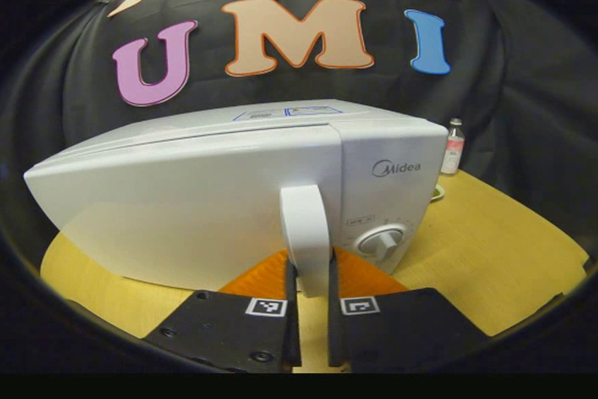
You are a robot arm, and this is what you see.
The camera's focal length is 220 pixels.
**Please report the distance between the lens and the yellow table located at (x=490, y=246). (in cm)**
~24.0 centimetres

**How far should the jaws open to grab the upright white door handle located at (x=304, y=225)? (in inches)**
~0.9 inches

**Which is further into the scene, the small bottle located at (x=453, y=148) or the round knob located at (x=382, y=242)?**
the small bottle

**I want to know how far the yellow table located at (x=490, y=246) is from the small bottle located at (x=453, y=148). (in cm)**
~31.1 centimetres

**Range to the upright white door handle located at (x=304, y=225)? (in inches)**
~4.1 inches

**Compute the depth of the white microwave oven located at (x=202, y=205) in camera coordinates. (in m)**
~0.121 metres

